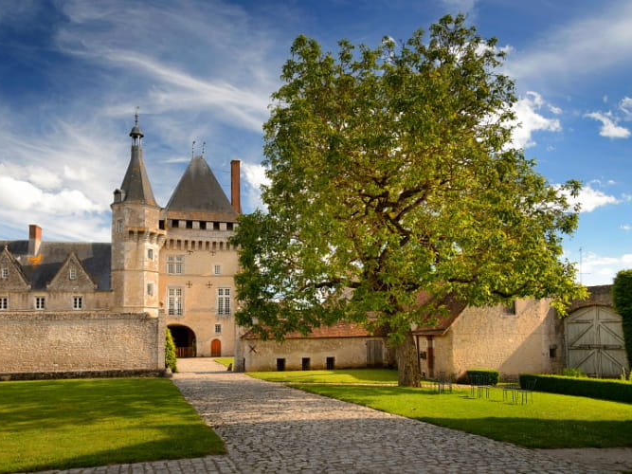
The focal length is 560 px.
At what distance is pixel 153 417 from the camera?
1328 cm

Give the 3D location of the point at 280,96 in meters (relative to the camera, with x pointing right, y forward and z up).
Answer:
(-1.23, 19.74, 4.93)

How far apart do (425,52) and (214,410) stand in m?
13.4

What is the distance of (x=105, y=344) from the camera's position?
2735 centimetres

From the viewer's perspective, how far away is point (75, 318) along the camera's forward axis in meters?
27.4

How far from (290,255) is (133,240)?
88.8 ft

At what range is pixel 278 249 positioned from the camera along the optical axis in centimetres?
1841

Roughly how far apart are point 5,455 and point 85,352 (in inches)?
751

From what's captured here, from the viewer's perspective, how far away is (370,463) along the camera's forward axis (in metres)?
8.60

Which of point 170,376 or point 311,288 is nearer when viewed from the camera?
point 311,288

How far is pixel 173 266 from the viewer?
154ft

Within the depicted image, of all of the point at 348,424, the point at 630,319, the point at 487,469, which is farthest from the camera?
the point at 630,319

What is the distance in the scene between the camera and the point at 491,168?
1802 centimetres

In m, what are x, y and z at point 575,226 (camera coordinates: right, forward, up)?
(8.47, 18.49, 0.36)

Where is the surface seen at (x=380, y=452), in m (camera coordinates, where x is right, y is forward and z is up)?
(1.07, 9.35, -3.57)

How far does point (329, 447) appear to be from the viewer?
9746 millimetres

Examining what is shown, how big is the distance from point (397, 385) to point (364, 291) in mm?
5730

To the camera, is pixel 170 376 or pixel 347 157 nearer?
pixel 347 157

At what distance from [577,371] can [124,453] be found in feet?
69.6

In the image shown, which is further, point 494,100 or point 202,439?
point 494,100

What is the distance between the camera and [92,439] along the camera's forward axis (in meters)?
10.5

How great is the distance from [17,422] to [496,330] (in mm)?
19813

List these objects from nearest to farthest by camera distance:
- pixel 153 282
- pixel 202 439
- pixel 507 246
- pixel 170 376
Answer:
pixel 202 439
pixel 507 246
pixel 170 376
pixel 153 282
